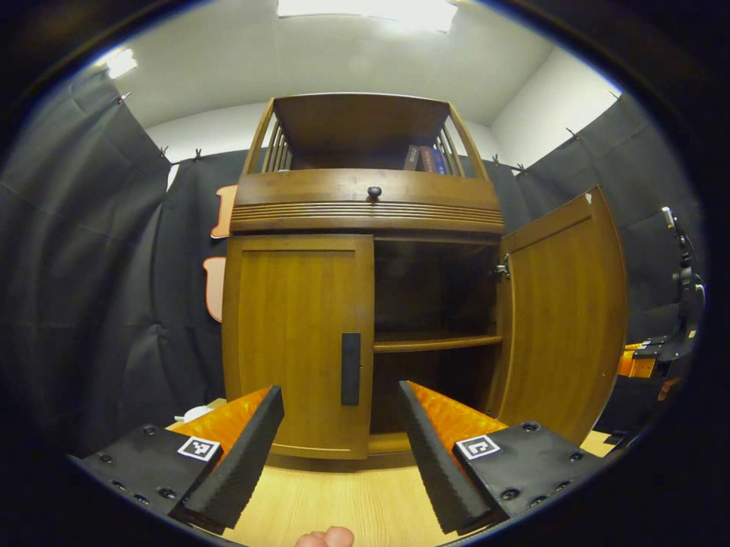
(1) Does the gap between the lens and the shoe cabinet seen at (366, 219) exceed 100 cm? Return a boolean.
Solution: false
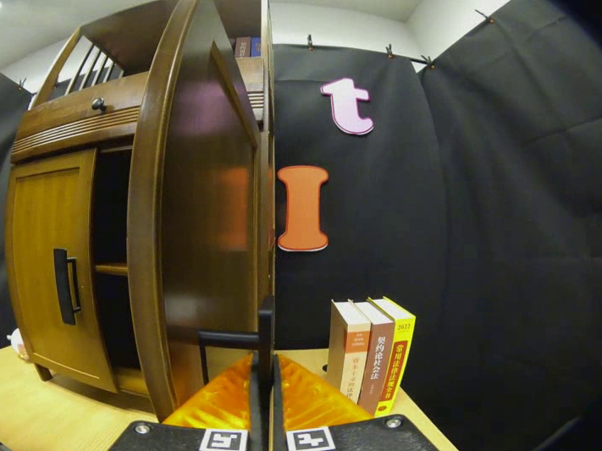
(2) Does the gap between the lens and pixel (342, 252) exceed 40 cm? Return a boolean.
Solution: true
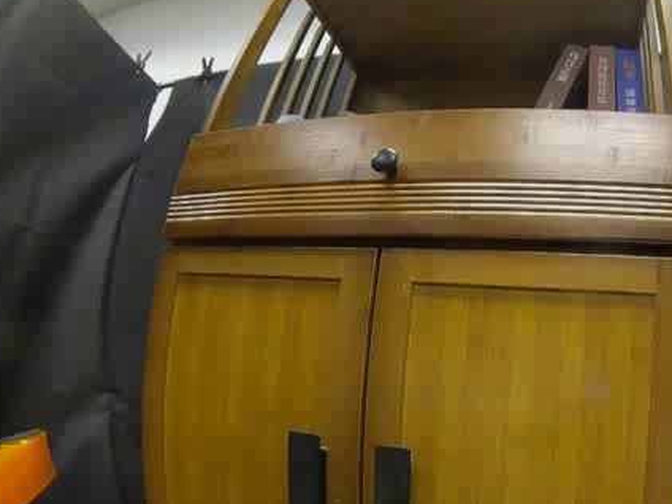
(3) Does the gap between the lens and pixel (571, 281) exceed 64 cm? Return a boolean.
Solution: false
